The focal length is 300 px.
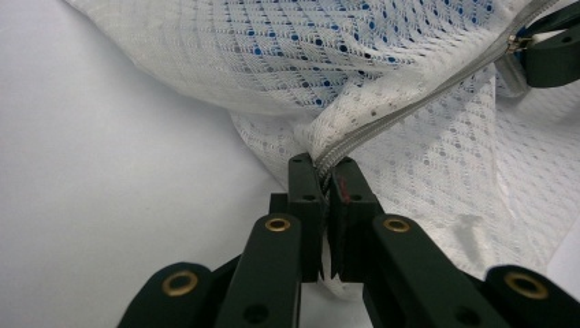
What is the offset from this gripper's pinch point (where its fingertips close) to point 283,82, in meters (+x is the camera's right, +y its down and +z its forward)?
(-0.012, -0.039, 0.002)

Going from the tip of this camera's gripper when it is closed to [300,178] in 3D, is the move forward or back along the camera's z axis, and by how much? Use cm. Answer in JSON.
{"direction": "back", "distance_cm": 3.0}

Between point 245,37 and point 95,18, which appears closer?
point 245,37

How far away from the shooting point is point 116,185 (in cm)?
11.3

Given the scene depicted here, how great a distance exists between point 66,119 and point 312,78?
10.5 centimetres

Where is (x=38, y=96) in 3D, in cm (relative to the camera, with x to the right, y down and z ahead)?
(-11.1, -3.0, 13.0)

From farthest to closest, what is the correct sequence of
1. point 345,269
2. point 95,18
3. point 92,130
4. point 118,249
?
point 95,18 > point 92,130 > point 118,249 > point 345,269

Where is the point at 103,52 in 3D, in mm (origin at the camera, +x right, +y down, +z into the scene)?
(-94, -56, 148)

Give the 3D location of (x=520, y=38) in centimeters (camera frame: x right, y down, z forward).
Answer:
(10.6, -5.8, 13.6)

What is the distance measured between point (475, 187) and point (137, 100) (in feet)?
0.52

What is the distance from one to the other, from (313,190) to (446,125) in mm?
94

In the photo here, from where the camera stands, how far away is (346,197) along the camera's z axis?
0.07m

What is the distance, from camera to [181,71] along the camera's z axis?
0.407ft

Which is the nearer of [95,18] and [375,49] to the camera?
[375,49]

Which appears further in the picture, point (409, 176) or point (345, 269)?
point (409, 176)

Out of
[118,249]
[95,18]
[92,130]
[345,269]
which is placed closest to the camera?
[345,269]

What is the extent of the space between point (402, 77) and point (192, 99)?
0.307 feet

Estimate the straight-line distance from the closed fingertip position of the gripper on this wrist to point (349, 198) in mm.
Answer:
40

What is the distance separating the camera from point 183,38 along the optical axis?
0.12 metres

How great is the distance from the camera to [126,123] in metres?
0.13

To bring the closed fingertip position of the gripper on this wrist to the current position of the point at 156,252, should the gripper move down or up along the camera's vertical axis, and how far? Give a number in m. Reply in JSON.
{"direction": "down", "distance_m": 0.023}

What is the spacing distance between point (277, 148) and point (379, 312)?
6.7cm

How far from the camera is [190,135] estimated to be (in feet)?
0.42

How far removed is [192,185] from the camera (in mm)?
117

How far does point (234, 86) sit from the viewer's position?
119 millimetres

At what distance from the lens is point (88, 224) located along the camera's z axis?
4.10 inches

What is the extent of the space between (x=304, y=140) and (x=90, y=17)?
0.13 metres
